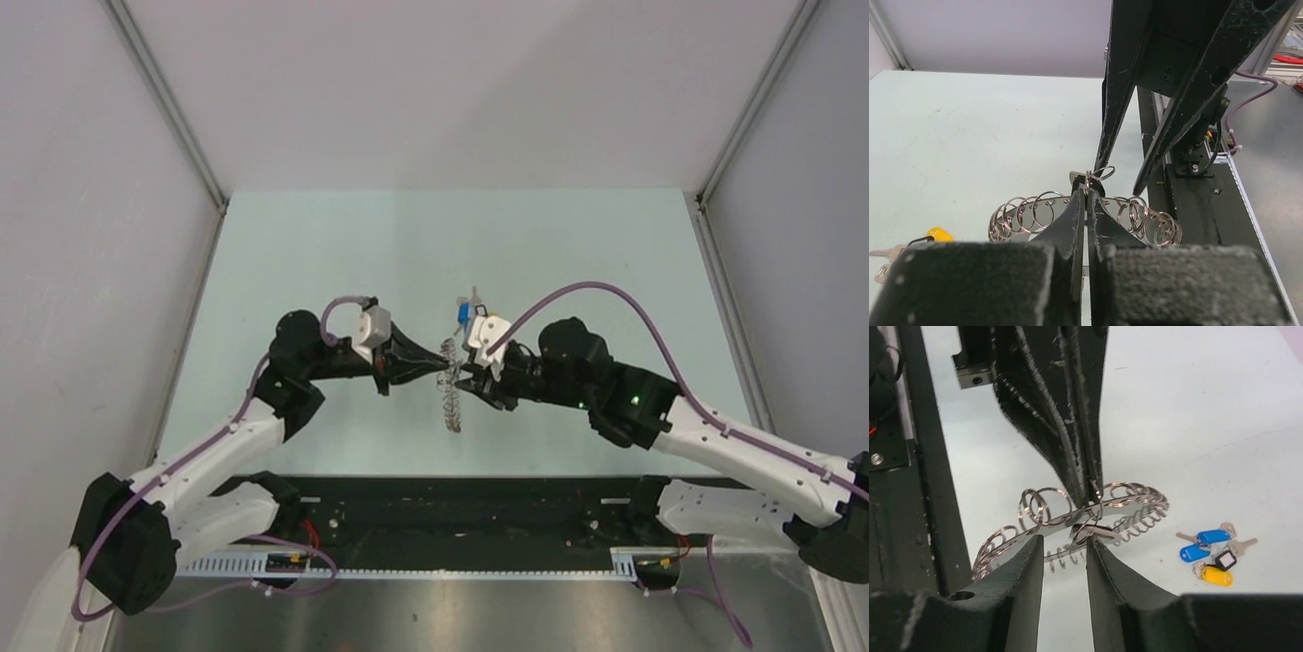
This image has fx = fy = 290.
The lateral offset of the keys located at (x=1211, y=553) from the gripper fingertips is 8.3 inches to the right.
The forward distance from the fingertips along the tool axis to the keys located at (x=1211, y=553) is 5.2 inches.
